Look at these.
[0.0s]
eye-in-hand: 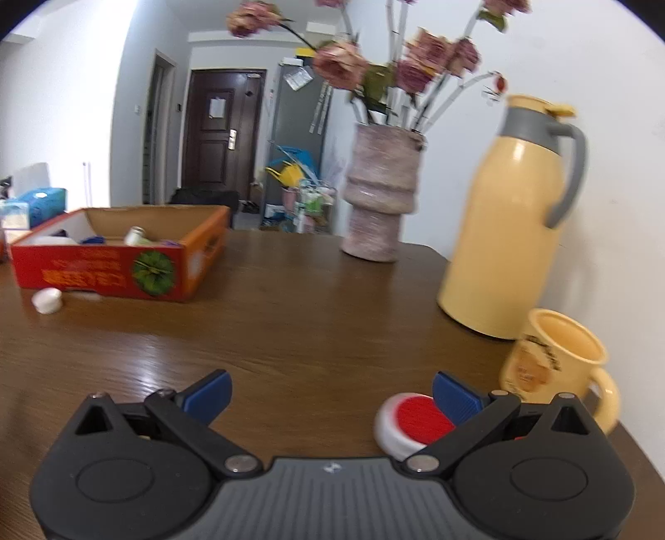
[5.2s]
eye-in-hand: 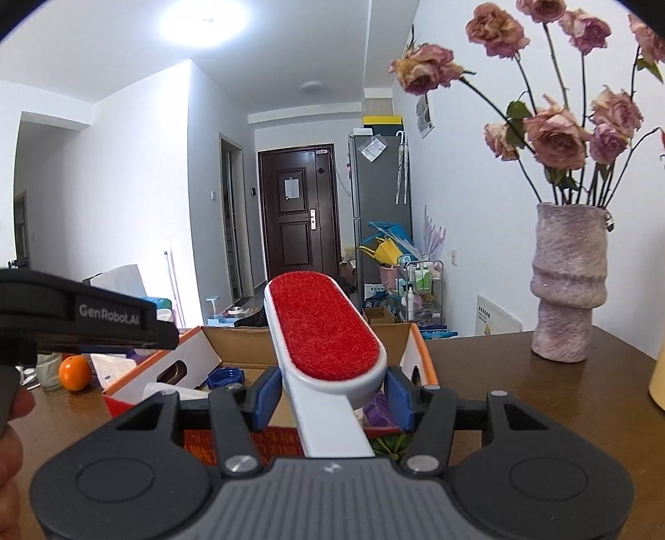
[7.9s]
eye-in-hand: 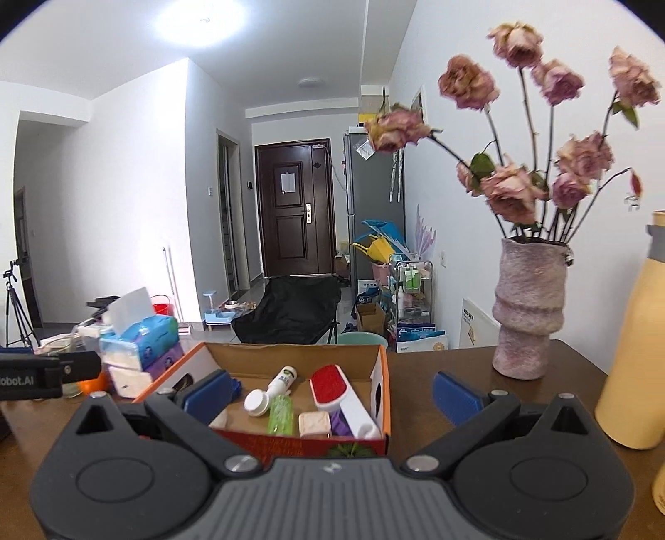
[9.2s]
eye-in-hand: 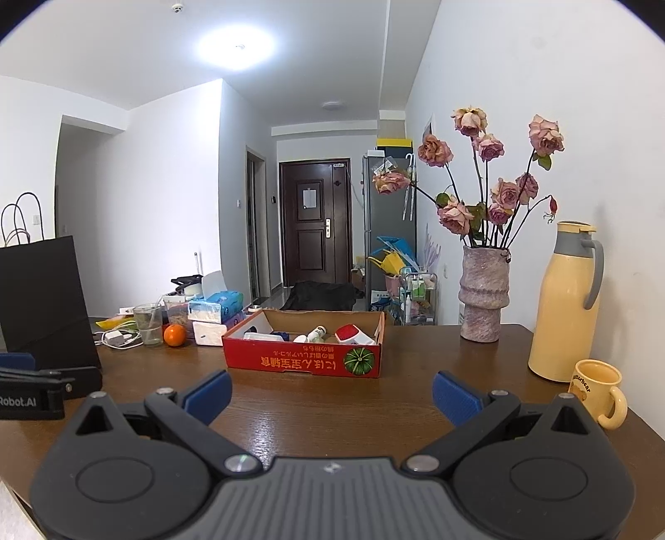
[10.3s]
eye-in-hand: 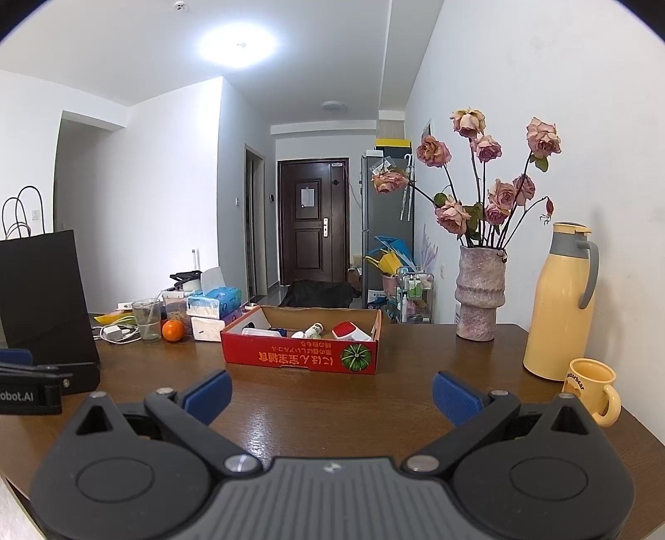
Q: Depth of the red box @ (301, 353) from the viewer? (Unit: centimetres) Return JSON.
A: {"result_cm": 60.0}
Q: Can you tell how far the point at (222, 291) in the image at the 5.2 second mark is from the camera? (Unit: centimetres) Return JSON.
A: {"result_cm": 319.6}
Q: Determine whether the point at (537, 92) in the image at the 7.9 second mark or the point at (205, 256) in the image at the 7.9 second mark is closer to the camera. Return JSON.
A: {"result": "point at (537, 92) in the image at the 7.9 second mark"}
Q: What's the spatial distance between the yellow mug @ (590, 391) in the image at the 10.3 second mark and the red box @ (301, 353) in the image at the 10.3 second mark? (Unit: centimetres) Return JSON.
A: {"result_cm": 53.2}
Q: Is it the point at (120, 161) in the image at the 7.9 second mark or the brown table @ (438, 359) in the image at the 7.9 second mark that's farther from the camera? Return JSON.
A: {"result": "point at (120, 161) in the image at the 7.9 second mark"}
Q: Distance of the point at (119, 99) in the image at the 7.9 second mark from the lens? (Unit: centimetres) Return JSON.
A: {"result_cm": 211.0}
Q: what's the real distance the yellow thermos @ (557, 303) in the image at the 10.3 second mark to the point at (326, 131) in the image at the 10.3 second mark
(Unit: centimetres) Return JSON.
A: {"result_cm": 475.3}
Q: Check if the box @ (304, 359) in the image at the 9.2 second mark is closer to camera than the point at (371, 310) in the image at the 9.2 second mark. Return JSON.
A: {"result": true}
